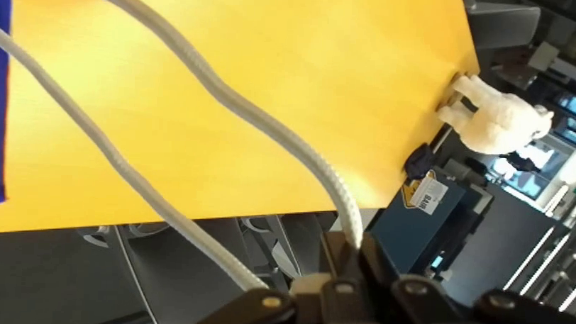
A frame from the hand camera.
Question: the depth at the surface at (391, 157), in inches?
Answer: Around 97.9 inches

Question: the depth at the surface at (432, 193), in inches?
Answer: Around 173.4 inches

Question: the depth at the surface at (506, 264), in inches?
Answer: Around 281.2 inches

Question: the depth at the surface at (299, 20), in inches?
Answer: Around 42.1 inches

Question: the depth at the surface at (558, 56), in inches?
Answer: Around 275.0 inches

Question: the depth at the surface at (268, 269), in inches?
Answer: Around 81.2 inches

